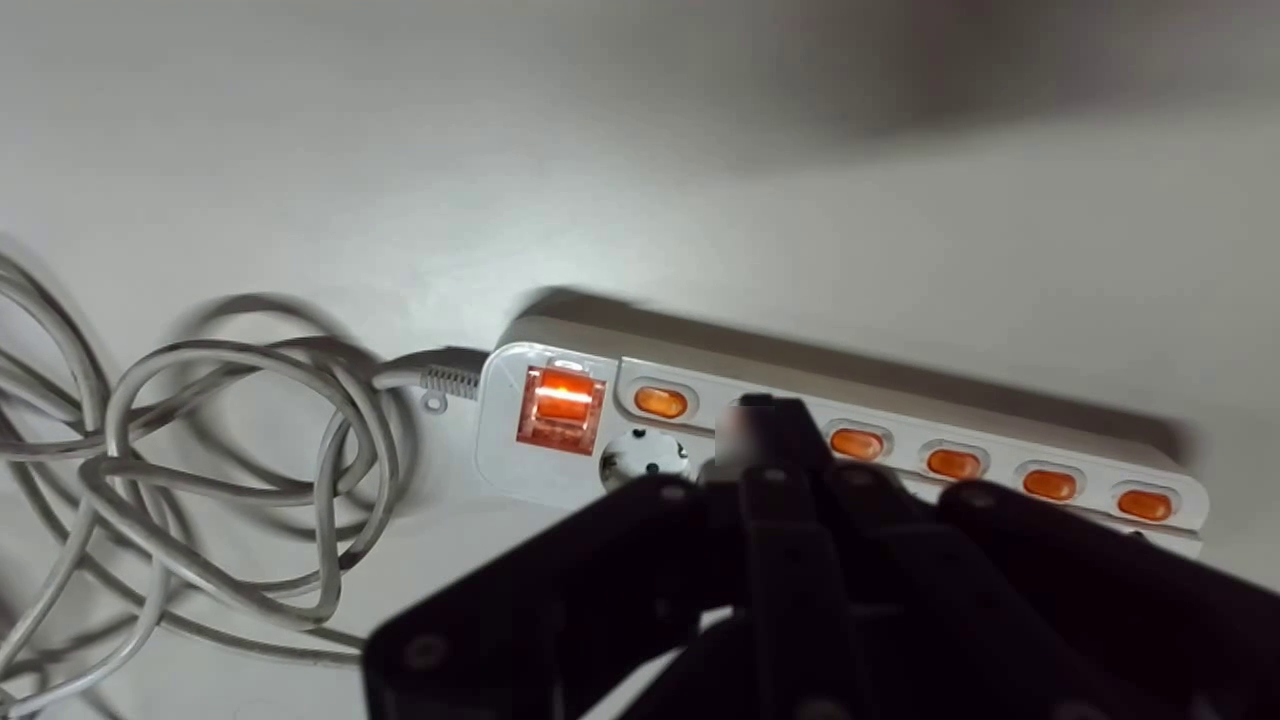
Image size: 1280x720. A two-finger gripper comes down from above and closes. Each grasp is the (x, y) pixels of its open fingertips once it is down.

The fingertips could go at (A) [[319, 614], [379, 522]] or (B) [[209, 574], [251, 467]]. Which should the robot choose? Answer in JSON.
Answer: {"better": "B", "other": "off_balance"}

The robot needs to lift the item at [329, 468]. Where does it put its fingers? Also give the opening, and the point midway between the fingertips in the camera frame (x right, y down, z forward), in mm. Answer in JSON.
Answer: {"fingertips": [[231, 457], [295, 639]], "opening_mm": 88, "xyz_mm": [-154, 77, 298]}

